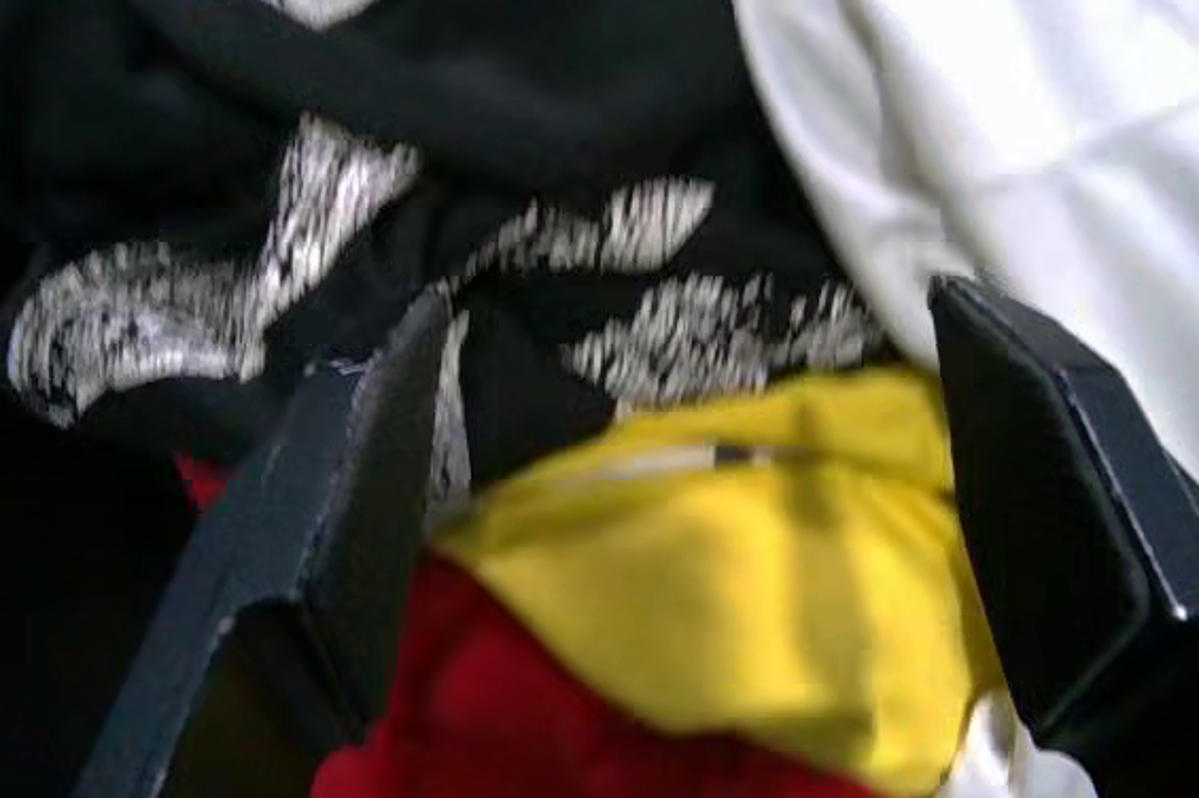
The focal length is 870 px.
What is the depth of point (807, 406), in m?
0.19
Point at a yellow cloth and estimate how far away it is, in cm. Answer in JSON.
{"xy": [786, 601], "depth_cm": 18.4}
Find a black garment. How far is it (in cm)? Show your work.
Pixel: (531, 134)
Edge pixels: (30, 275), (734, 39)
Span in pixels = sqrt((734 - 30)**2 + (275 - 39)**2) = 743 px
True span ~ 14.1 cm
Distance = focal length * true span / span in pixels = 870 * 14.1 / 743 = 16.5 cm
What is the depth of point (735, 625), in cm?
18.2
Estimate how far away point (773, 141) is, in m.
0.17
